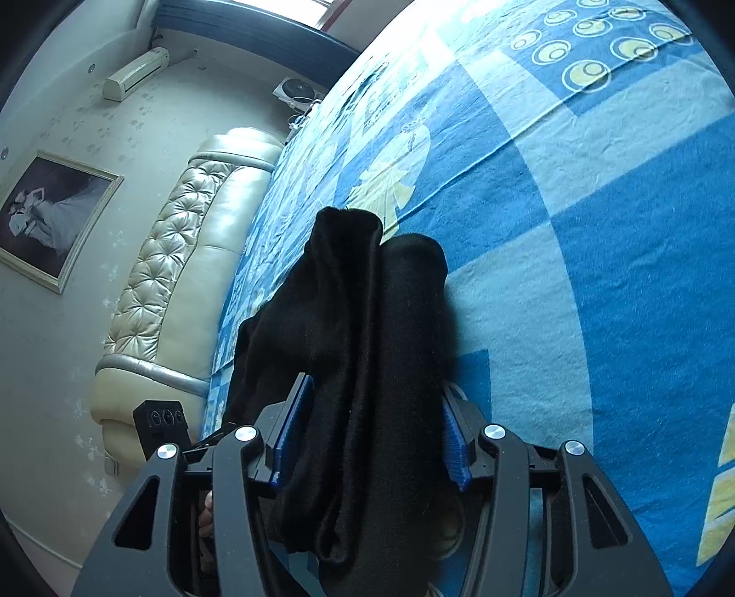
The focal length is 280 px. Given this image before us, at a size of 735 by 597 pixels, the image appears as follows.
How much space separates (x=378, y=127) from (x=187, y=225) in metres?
1.262

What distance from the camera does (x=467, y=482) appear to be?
0.060 m

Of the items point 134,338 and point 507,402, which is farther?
point 134,338

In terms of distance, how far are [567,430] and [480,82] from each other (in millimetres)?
234

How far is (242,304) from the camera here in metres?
0.776

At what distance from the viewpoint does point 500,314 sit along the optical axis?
104 mm

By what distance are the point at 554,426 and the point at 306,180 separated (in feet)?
2.066

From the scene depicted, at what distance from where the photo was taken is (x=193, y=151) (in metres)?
1.492

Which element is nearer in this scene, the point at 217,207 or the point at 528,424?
the point at 528,424

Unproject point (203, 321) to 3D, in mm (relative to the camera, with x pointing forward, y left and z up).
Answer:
(1023, 700, -60)

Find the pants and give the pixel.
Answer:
(367, 322)

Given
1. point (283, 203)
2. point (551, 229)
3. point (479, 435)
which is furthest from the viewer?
point (283, 203)

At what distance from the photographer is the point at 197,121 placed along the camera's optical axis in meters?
1.555

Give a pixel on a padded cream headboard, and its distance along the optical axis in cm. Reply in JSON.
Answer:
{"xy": [174, 275], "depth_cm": 103.5}

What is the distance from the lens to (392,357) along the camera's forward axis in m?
0.097

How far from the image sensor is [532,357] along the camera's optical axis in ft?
0.287

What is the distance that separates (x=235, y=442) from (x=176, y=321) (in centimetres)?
117.2

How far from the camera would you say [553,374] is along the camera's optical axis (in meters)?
0.079

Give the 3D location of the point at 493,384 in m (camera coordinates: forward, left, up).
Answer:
(0.097, -0.045, -0.029)
